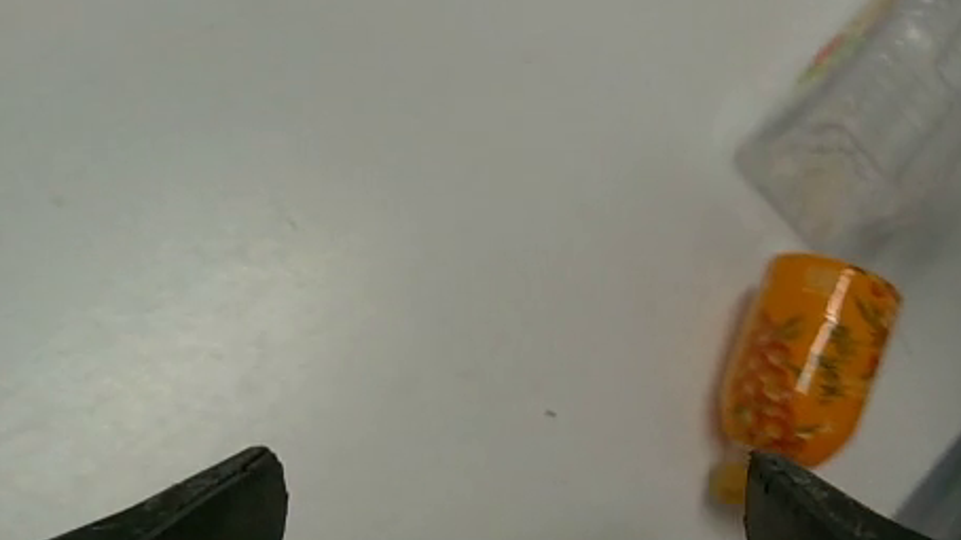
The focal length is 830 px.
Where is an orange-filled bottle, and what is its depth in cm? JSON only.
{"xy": [803, 363], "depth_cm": 35.4}
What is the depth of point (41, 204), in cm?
32.0
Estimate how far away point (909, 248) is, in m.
0.467
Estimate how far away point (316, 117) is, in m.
0.364
